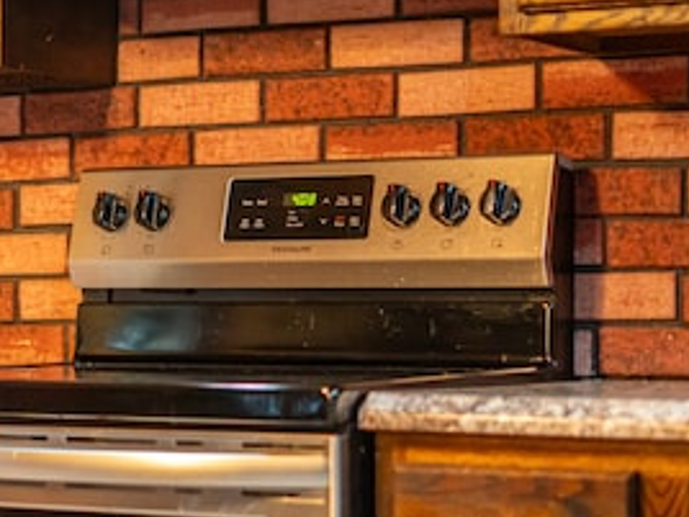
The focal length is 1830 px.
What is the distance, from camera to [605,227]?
2.63 m

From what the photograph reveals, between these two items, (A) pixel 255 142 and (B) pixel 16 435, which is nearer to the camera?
(B) pixel 16 435

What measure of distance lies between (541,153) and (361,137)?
296mm

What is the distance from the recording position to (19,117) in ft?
9.78

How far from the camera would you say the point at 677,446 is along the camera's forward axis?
2.00 metres

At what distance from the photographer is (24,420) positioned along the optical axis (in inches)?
88.3

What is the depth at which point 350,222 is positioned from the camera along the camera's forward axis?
103 inches

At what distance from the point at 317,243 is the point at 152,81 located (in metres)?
0.47

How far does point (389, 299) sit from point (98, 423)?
21.5 inches

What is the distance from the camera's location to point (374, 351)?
2.59 metres

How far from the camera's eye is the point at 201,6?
2.88 meters

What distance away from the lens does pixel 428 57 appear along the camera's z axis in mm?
2736

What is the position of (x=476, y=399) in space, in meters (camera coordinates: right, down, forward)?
(0.15, 0.16, 2.08)

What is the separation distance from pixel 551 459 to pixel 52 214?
1173 millimetres

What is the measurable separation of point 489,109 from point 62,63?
0.65 m

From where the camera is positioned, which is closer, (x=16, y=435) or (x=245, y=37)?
(x=16, y=435)

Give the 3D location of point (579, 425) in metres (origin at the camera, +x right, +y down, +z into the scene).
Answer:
(0.25, 0.18, 2.01)

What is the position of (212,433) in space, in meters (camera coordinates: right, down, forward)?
(-0.15, 0.20, 2.14)

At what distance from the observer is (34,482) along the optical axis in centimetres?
224

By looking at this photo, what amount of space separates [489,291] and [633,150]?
298 mm

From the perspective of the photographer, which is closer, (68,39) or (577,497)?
(577,497)
